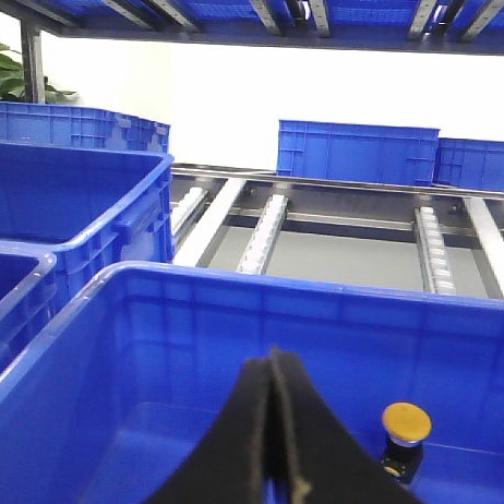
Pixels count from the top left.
Query: Would you mind estimating how wide the yellow button at [406, 420] is?
Result: 3.8cm
Query: the blue box at [69, 126] vs the blue crate at [93, 206], which is further away
Result: the blue box
Query: How far is the yellow button at [406, 420] from me, looking through this camera?
Result: 42.8cm
Query: Now find how far the yellow button at [406, 420] is from the blue box at [69, 126].
Result: 137.2cm
